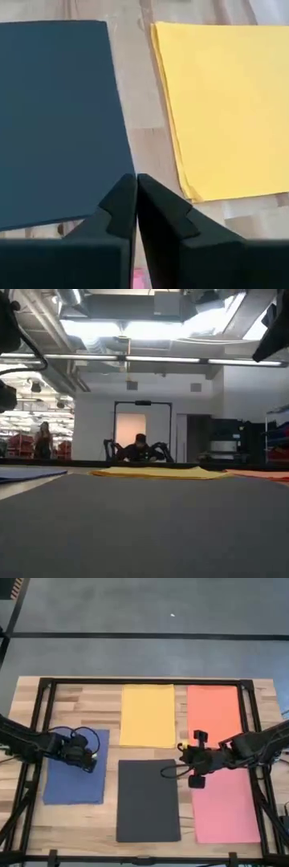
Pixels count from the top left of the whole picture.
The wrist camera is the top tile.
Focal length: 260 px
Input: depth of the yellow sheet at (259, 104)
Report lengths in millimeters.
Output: 345 mm.
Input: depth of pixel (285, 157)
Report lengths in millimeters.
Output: 328 mm.
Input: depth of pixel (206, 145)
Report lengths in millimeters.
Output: 305 mm.
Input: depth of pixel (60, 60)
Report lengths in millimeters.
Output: 292 mm.
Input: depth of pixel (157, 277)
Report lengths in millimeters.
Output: 77 mm.
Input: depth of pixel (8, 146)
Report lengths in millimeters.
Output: 243 mm.
